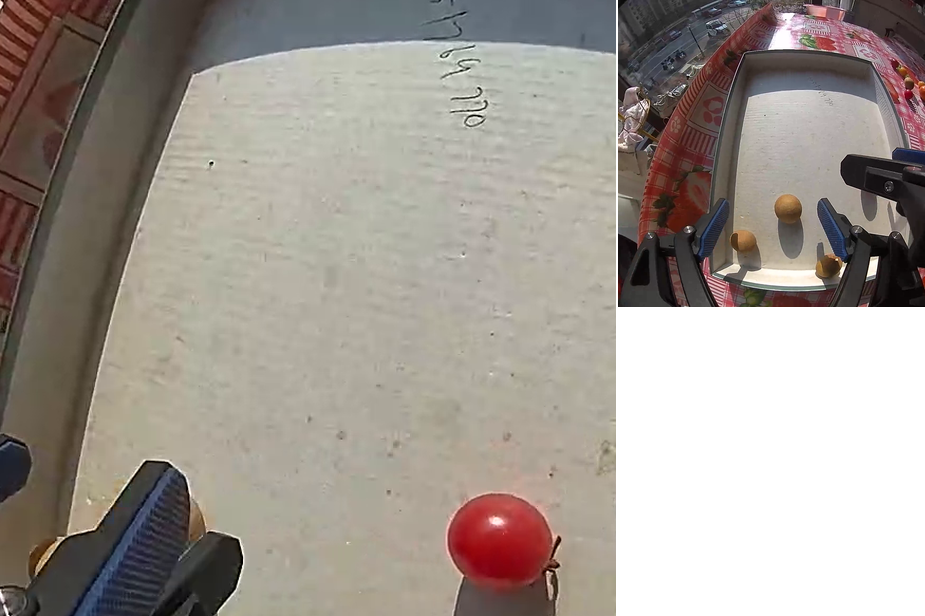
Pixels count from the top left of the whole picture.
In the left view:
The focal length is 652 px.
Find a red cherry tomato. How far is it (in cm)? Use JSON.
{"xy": [501, 540], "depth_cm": 12.7}
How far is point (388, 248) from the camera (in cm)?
17.0
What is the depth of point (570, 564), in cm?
13.6
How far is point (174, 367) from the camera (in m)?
0.192
